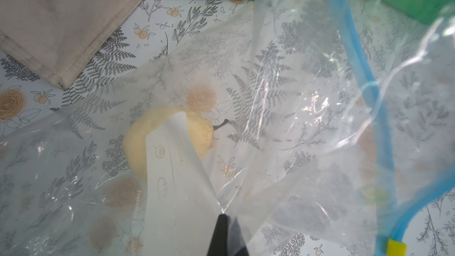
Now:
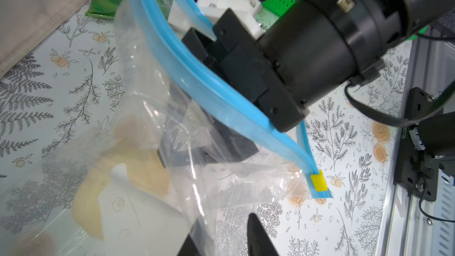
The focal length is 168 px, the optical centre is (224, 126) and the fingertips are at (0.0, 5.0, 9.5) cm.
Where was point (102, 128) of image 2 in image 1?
[177, 94]
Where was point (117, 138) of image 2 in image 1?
[188, 104]
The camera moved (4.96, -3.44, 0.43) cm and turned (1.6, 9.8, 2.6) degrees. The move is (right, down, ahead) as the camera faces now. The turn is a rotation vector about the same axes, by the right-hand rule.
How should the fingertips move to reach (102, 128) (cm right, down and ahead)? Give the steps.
In image 1: (177, 94)
Lens distortion: small
Without the rotation = (177, 94) rotated by (-1.6, -9.8, -2.6) degrees = (143, 100)
Parallax in x = 143 - 102 = 41 px
Pixels from centre = 143 - 224 = -81 px
Depth = (focal length * move right - pixels from centre * move ahead) / parallax = (168 * 4.96 - (-81) * 0.43) / 41 = (833.28 - (-34.83)) / 41 = 868.11 / 41 = 21.2 cm
Right of the camera = (x - centre x) * depth / focal length = (102 - 224) * 21.2 / 168 = -15.4 cm
Down from the camera = (y - centre y) * depth / focal length = (128 - 126) * 21.2 / 168 = 0.3 cm
From the fingertips = (right, down, depth) - fingertips = (-15.4, 0.3, 21.2) - (0.0, 5.0, 9.5) = (-15.4, -4.7, 11.7) cm
Would the fingertips close on that exact spot? no
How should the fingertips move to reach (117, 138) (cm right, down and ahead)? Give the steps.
In image 1: (188, 104)
Lens distortion: small
Without the rotation = (188, 104) rotated by (-1.6, -9.8, -2.6) degrees = (156, 110)
Parallax in x = 156 - 117 = 39 px
Pixels from centre = 156 - 224 = -68 px
Depth = (focal length * move right - pixels from centre * move ahead) / parallax = (168 * 4.96 - (-68) * 0.43) / 39 = (833.28 - (-29.24)) / 39 = 862.52 / 39 = 22.1 cm
Right of the camera = (x - centre x) * depth / focal length = (117 - 224) * 22.1 / 168 = -14.1 cm
Down from the camera = (y - centre y) * depth / focal length = (138 - 126) * 22.1 / 168 = 1.6 cm
From the fingertips = (right, down, depth) - fingertips = (-14.1, 1.6, 22.1) - (0.0, 5.0, 9.5) = (-14.1, -3.4, 12.6) cm
Would the fingertips close on that exact spot? no
